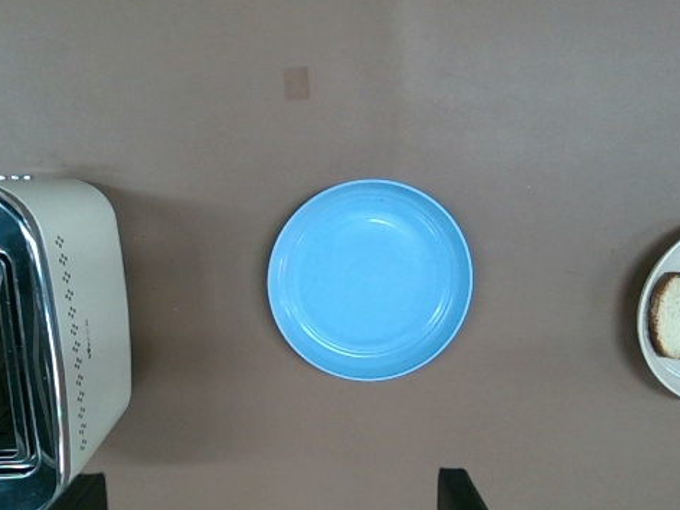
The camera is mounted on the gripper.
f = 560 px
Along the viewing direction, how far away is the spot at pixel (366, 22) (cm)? 52.5cm
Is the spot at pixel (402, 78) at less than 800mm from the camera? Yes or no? yes
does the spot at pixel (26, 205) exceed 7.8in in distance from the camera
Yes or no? yes
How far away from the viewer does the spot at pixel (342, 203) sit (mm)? 533mm
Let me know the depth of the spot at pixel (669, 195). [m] 0.574m
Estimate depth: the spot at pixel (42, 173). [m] 0.519m
